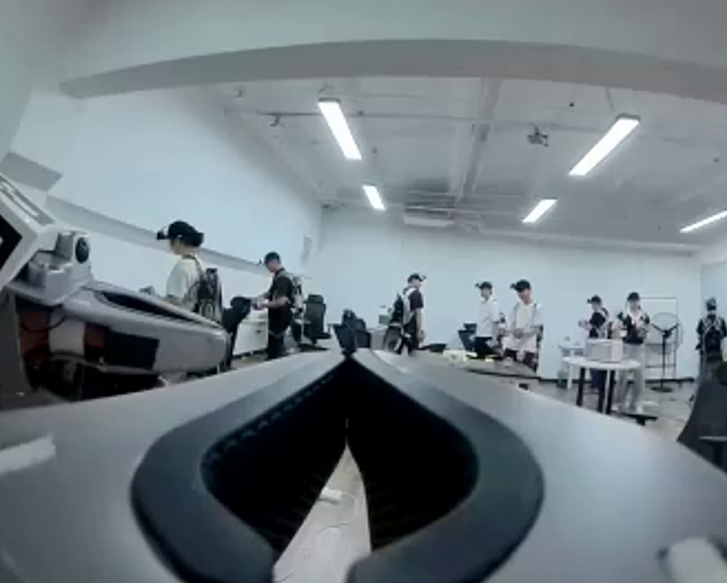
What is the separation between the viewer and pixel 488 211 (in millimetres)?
5817

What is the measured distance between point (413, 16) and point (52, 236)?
1.330 meters

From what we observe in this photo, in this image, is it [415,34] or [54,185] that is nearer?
[415,34]

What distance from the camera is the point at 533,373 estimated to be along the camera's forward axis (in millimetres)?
3121

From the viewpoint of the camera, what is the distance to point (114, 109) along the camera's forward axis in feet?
6.750

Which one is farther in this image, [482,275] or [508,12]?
[482,275]

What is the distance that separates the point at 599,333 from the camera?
545.4cm

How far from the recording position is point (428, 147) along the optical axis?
14.949 ft

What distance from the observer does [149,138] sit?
2537mm

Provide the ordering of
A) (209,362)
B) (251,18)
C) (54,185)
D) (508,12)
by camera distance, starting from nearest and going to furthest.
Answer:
(209,362) → (508,12) → (251,18) → (54,185)

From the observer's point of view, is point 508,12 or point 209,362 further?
point 508,12

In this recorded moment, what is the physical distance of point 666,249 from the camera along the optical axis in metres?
5.610

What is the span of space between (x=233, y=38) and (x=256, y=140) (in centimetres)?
342.7

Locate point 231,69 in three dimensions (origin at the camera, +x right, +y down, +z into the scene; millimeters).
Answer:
(-630, -1004, 1265)

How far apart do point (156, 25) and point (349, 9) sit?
3.752 feet

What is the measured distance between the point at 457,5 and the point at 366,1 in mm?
374

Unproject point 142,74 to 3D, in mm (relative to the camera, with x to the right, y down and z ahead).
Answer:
(-1203, -1088, 1328)

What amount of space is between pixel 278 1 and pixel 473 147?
12.734ft

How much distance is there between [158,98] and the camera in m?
2.469

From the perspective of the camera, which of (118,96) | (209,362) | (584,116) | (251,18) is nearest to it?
(209,362)

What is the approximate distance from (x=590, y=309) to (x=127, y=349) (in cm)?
735.6

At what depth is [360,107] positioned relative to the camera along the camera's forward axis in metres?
3.702

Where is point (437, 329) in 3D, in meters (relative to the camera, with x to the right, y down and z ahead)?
(1.366, 0.722, 6.317)
